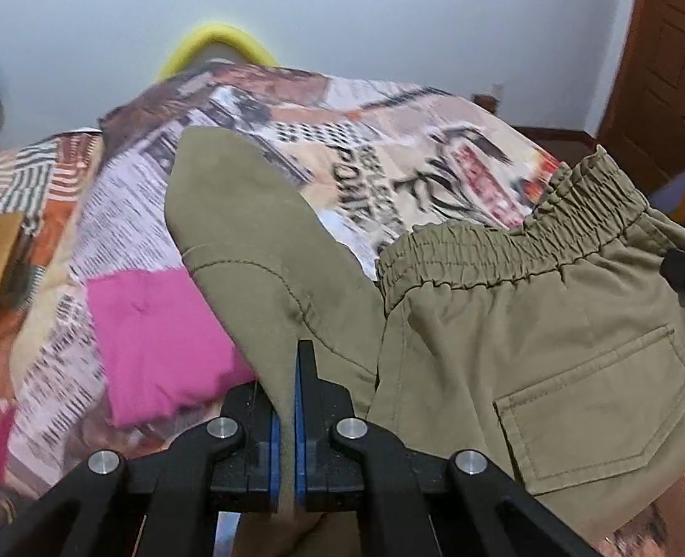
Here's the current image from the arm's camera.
Of the two, point <58, 419> and point <194, 207>, which is closest to the camera? -> point <194, 207>
Of the two, point <515, 55> and point <274, 102>, which is closest to the camera? -> point <274, 102>
Of the two, point <289, 161> and point <29, 485>, which is closest to the camera? -> point <29, 485>
How far is point <513, 200> from me, looking through this camera? (Unit: cm) -> 48
Let me check the distance from point <58, 419> to point <194, 207>. (Unit: cm) -> 23
Compute the norm of the vector from point <513, 200> to point <515, 55>. (Unit: cm) -> 148
